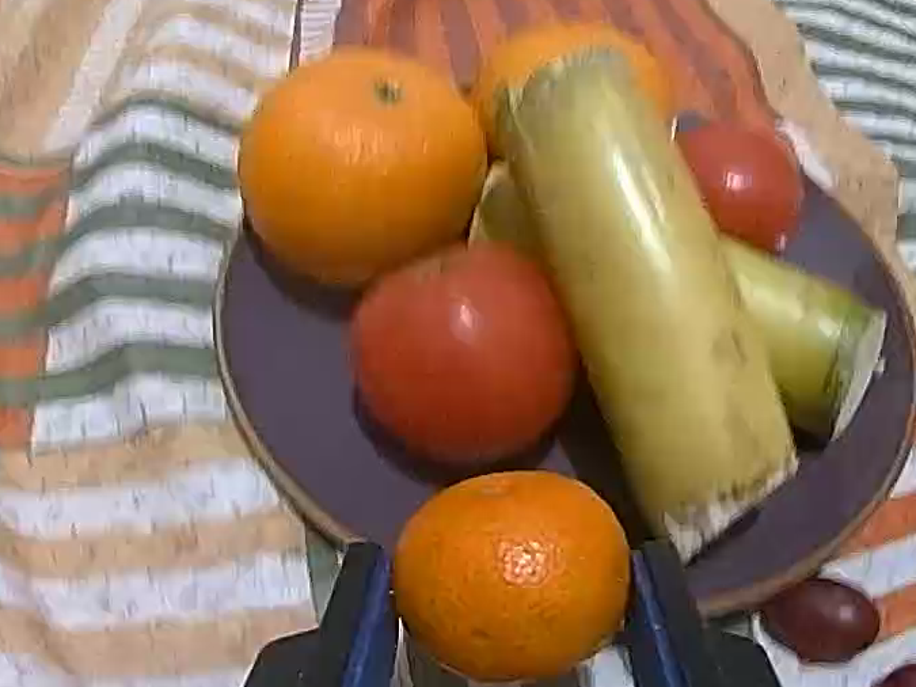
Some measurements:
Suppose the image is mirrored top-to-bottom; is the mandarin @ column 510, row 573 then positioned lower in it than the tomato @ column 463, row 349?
no

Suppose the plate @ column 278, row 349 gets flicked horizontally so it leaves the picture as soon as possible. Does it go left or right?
left

